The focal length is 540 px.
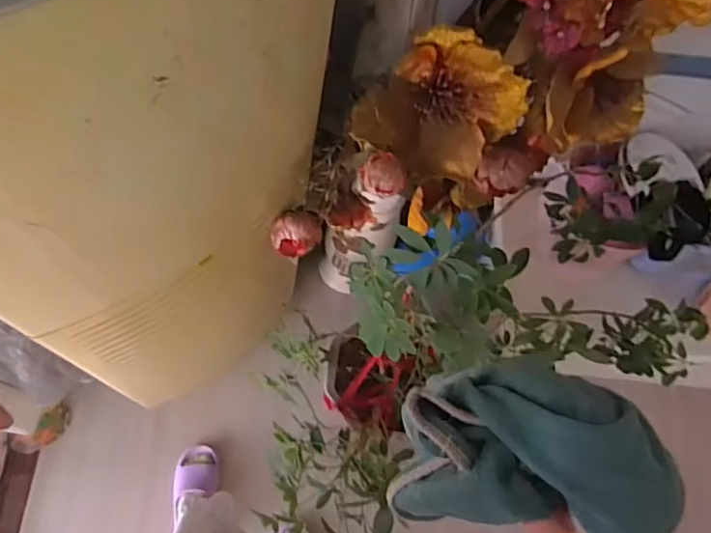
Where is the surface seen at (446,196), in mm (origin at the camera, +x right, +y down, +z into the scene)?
(146, -117, 930)

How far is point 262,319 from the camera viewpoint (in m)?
1.237

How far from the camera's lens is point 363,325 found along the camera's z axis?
0.771 metres

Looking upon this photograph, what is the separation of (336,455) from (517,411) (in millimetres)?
898

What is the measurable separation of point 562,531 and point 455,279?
0.427m

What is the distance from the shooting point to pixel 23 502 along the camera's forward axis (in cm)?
120.4

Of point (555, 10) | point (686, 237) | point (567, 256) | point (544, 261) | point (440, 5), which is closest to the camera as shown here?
point (555, 10)

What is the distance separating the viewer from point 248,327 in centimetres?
123.2

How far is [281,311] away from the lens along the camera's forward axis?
4.062ft

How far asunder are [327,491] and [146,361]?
48.9 centimetres

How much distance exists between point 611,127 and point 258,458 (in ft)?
3.383

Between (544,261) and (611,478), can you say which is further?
(544,261)

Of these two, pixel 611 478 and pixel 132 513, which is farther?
pixel 132 513

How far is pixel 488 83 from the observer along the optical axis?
727mm

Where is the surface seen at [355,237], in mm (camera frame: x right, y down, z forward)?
(-7, -67, 1246)

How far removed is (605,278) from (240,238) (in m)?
0.819

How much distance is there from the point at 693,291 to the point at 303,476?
0.902 meters

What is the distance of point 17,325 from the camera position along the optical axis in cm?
62.3

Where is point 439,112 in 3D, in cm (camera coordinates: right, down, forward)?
(10.4, -20.2, 72.6)

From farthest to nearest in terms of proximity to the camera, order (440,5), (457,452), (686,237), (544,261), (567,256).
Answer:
(544,261)
(686,237)
(567,256)
(440,5)
(457,452)

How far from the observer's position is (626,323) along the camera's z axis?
1079 millimetres

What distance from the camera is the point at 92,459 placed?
4.062ft

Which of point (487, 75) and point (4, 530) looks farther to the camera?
point (4, 530)
